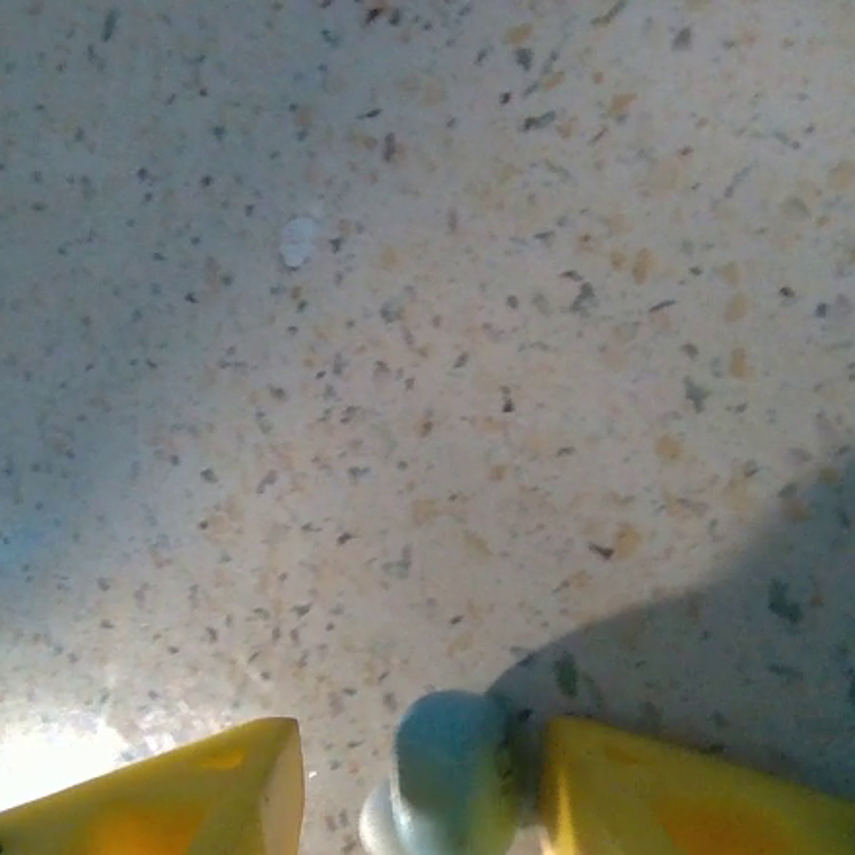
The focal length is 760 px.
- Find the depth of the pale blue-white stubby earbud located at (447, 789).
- 3 in
